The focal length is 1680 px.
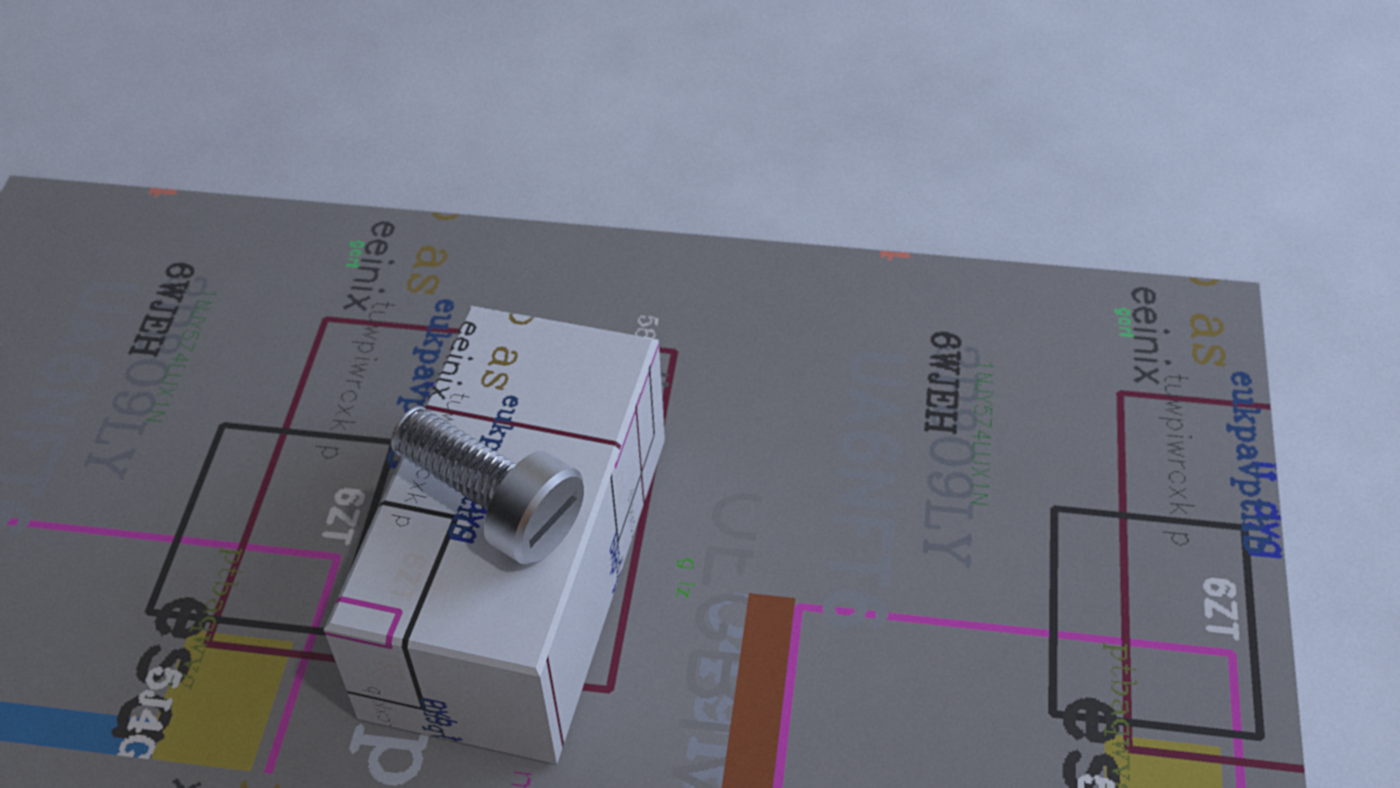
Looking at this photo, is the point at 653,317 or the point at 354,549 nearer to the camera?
the point at 354,549

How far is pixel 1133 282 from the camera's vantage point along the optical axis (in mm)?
307

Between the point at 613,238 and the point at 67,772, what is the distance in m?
0.134

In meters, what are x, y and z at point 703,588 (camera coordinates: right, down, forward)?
(0.001, 0.031, 0.268)

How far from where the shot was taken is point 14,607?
0.268m

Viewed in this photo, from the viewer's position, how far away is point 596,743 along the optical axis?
25.1 centimetres

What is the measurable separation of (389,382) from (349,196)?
88 mm

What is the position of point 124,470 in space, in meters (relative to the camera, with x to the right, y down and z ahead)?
(-0.098, 0.013, 0.285)

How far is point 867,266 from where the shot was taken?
31.1cm

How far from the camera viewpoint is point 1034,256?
0.354 m

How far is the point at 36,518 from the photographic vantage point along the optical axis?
0.279 m

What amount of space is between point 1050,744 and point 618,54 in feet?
0.693

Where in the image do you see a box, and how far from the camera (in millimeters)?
(466, 601), 234 millimeters

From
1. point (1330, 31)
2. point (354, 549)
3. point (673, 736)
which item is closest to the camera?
point (673, 736)

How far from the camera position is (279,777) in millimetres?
249

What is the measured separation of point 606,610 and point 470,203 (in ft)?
0.438

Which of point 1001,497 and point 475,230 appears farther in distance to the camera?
point 475,230

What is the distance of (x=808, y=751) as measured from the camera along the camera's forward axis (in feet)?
0.819
